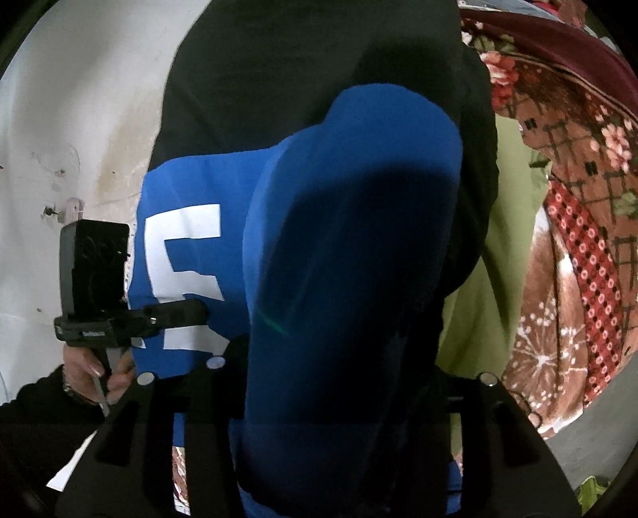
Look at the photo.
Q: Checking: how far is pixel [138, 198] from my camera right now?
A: 86.8 cm.
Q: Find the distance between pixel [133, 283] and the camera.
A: 14.9 cm.
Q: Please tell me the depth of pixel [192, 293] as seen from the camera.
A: 14.2 cm.
